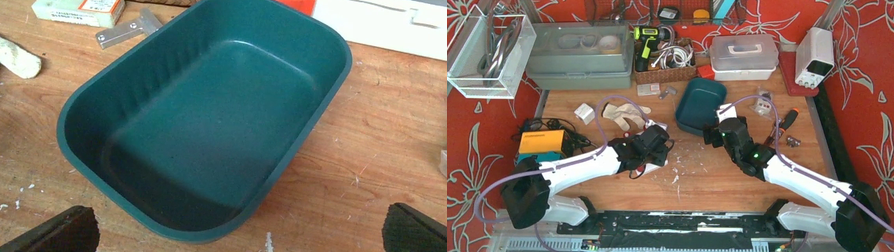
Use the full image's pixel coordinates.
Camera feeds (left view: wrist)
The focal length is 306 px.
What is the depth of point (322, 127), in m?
0.310
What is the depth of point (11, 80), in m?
0.318
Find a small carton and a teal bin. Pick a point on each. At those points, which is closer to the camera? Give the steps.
Small carton: pixel (77, 6), depth: about 36.7 cm
Teal bin: pixel (209, 115), depth: about 30.4 cm
Depths: 30.4 < 36.7
Closer to the camera: teal bin
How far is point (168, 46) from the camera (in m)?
0.295
